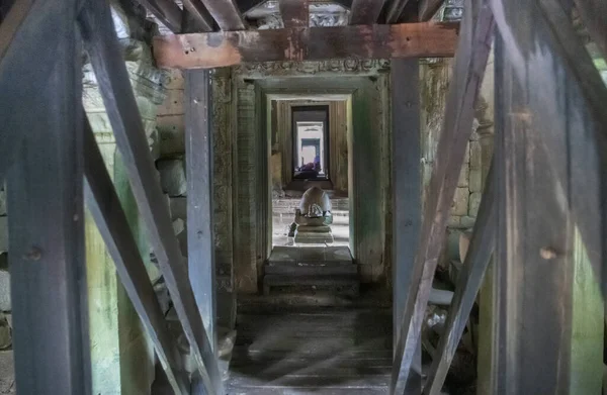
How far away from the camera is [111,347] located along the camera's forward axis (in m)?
2.15

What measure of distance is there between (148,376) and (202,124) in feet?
4.79

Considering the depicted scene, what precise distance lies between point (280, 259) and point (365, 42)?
3.10 m

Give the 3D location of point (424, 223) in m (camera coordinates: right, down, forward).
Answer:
(0.39, 0.08, 1.38)

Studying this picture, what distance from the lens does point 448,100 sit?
117 centimetres

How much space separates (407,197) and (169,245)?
49.7 inches

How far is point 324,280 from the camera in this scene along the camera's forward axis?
4344 mm

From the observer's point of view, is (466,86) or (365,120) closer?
(466,86)

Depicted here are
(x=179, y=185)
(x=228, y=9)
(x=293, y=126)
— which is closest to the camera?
(x=228, y=9)

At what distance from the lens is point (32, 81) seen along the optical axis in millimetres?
770

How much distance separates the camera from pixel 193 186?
229 cm

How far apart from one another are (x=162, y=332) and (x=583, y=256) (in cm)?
176

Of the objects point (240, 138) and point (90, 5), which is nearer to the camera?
point (90, 5)

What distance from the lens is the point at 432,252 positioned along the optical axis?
4.59 ft

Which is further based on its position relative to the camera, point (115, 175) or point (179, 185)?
point (179, 185)

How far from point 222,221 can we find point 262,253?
2.49 ft

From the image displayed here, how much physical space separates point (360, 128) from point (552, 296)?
12.2 feet

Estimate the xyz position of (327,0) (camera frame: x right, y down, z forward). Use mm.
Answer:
(142, -1181, 2566)

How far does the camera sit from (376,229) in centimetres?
440

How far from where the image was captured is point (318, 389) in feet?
9.33

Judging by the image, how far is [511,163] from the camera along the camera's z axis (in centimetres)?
82

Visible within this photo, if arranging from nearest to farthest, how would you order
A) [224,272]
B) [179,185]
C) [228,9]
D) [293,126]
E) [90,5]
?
[90,5] < [228,9] < [179,185] < [224,272] < [293,126]

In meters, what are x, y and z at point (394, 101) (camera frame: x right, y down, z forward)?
(0.46, -0.49, 2.17)
